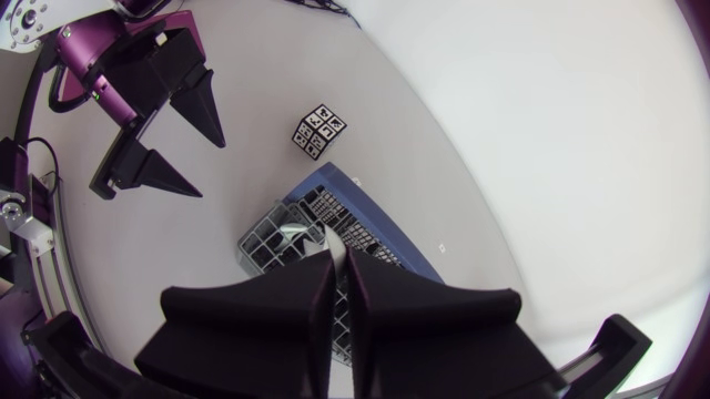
Q1. is pixel (x=195, y=274) nearer to camera compared to pixel (x=313, y=36)
Reply YES or NO.
A1. YES

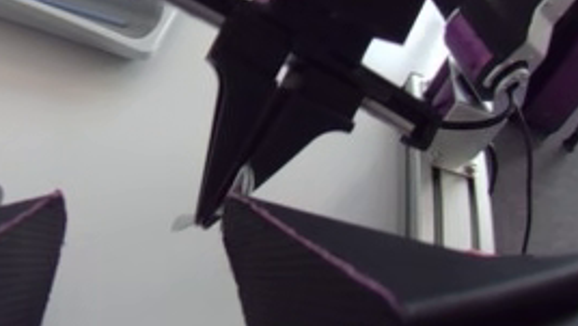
Q2. is pixel (x=225, y=154) nearer to camera compared to pixel (x=145, y=249)
Reply YES or NO.
A2. YES

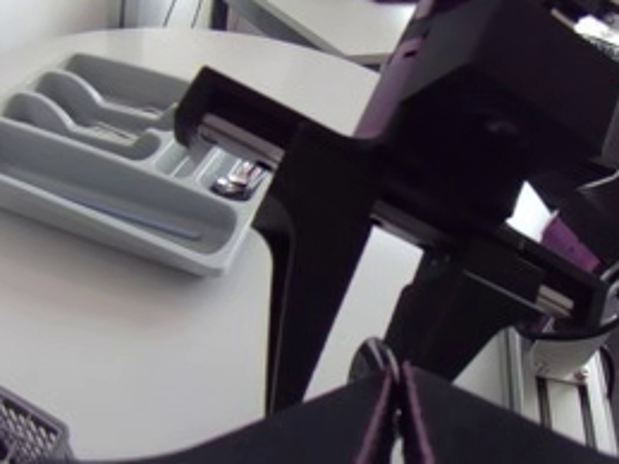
Q3. is pixel (x=256, y=374) nearer to camera compared to pixel (x=541, y=252)
Reply YES or NO.
A3. NO

